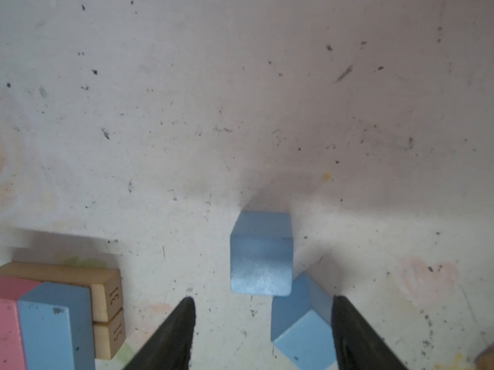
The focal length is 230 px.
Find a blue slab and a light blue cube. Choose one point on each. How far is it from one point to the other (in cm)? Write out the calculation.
Blue slab: pixel (55, 308), depth ~ 11.9 cm
Light blue cube: pixel (262, 232), depth ~ 10.6 cm
Difference across the image ~ 11.7 cm
Depth difference = 11.9 - 10.6 = 1.3 cm
Distance = sqrt(difference across the image**2 + depth difference**2) = sqrt(11.7**2 + 1.3**2) = 11.8 cm
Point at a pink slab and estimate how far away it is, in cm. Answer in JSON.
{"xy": [1, 315], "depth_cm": 12.2}
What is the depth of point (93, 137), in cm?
12.9
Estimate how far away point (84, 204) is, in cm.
13.8
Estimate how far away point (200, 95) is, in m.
0.12
